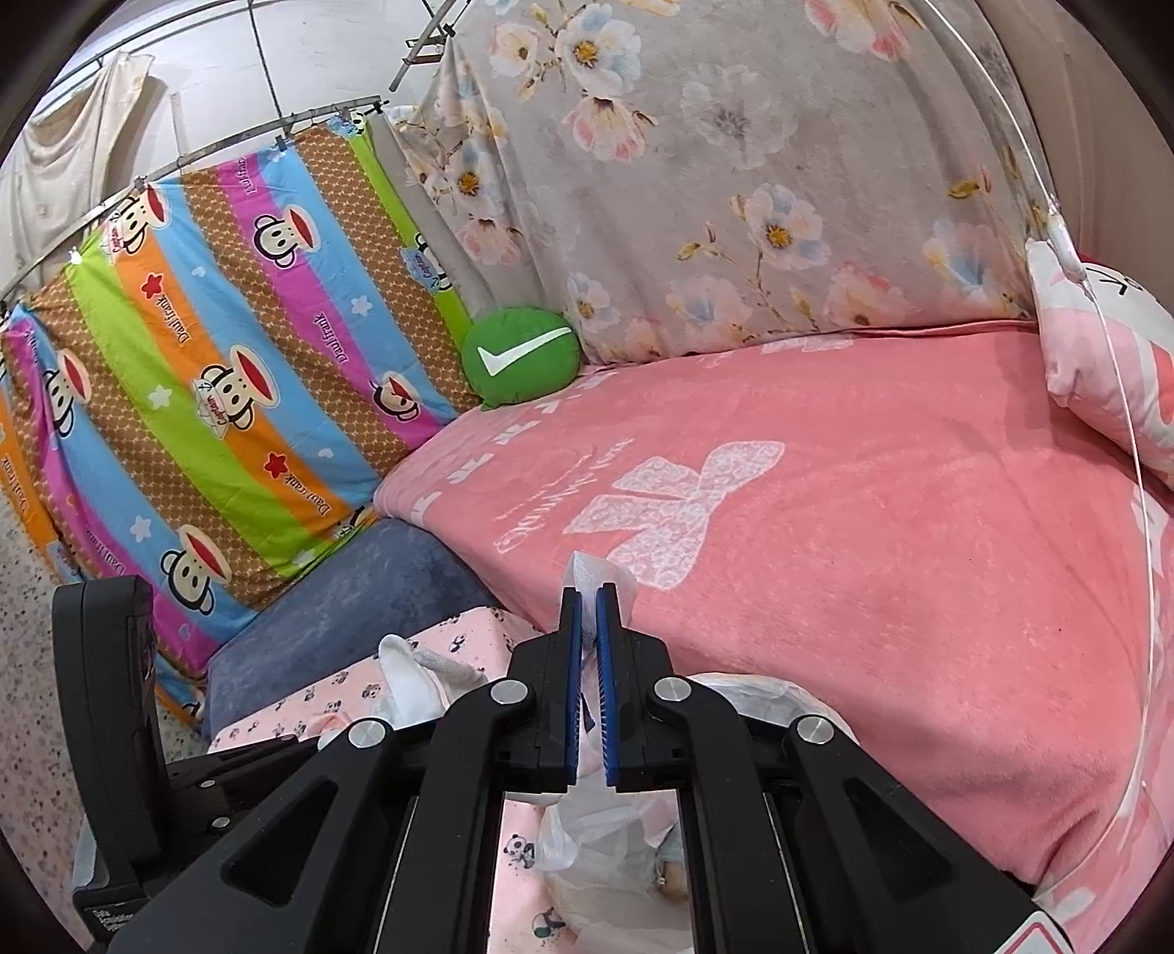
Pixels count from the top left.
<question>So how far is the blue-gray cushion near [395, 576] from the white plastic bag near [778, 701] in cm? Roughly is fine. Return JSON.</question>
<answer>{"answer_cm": 77}</answer>
